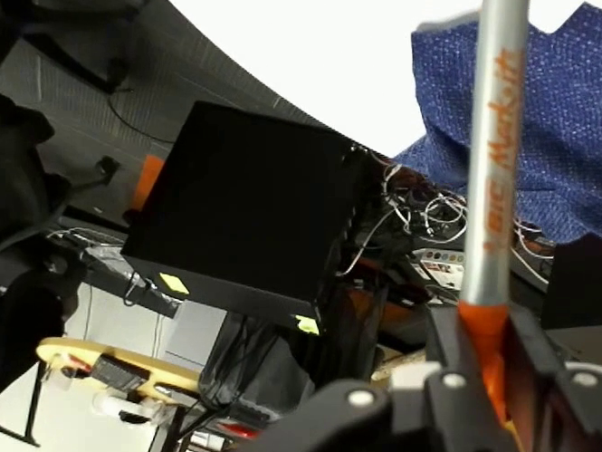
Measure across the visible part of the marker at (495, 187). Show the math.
Physical size ≈ 1.1 cm
Edges: (468, 186), (514, 189)
Size in the image = sqrt((514 - 468)^2 + (189 - 186)^2) = 46 px
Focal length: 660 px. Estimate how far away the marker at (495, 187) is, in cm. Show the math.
Depth = focal length * physical size / size in the image = 660 * 1.1 / 46 = 15.8 cm
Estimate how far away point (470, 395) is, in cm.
12.2
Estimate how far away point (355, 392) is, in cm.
12.1
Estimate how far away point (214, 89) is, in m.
1.902
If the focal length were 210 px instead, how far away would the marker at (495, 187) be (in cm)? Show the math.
Depth = focal length * physical size / size in the image = 210 * 1.1 / 46 = 5.0 cm
